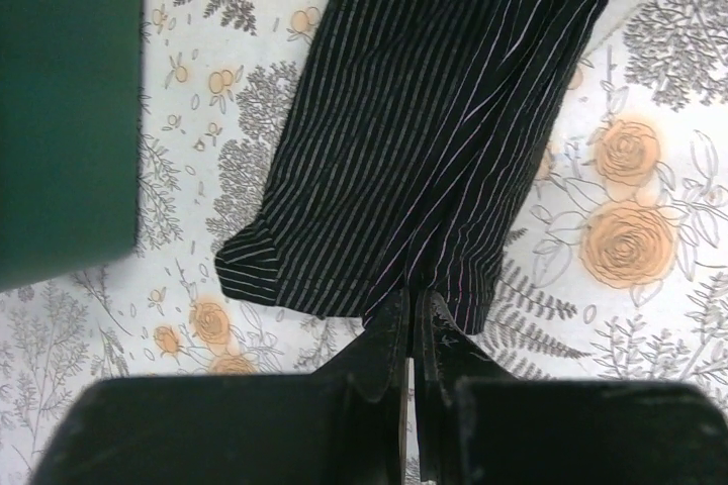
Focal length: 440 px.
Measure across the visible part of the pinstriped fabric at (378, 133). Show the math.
Actual span ≈ 12.6 cm
Edge pixels: (294, 102), (528, 190)
Span in pixels = √((528 - 294)² + (190 - 102)²) = 250 px
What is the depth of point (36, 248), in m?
0.21
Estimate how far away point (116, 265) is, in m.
0.28
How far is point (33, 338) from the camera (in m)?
0.31
